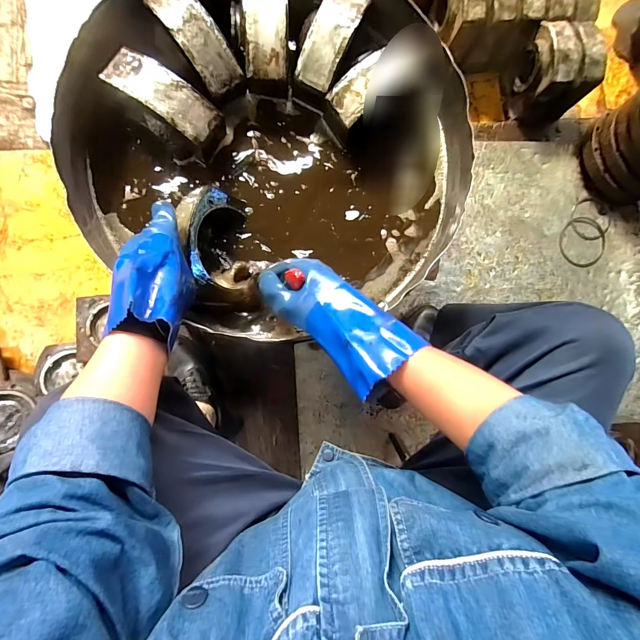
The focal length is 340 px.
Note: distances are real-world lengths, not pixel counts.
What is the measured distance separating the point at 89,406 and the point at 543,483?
37.5cm

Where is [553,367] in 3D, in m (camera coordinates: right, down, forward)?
(0.269, 0.055, 0.396)

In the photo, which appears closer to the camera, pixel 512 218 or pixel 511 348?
pixel 511 348

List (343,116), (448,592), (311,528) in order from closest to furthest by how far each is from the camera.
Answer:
1. (448,592)
2. (311,528)
3. (343,116)

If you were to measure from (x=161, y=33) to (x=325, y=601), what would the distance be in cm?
69.9

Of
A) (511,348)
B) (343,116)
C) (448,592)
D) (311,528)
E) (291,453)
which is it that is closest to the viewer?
(448,592)

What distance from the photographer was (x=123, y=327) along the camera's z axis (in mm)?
341

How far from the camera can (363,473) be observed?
1.204 feet

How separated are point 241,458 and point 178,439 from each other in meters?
0.089

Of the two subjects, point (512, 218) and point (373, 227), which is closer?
point (373, 227)

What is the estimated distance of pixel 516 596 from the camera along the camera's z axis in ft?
0.605

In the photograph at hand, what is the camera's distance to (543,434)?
0.877 feet

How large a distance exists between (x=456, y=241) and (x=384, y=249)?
0.447m

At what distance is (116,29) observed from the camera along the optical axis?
49.2cm

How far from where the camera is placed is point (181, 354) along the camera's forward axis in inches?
31.00

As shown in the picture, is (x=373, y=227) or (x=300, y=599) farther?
(x=373, y=227)

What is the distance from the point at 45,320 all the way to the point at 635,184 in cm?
153.1

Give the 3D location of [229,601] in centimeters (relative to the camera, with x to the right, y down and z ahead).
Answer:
(-6.1, 19.1, 23.3)

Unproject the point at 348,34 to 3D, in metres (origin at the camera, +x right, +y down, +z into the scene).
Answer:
(0.042, -0.425, 0.511)

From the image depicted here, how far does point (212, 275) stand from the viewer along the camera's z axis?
0.533 metres

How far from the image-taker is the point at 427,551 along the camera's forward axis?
0.723 feet

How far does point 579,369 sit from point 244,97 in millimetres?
608

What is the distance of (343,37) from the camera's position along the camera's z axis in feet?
1.677
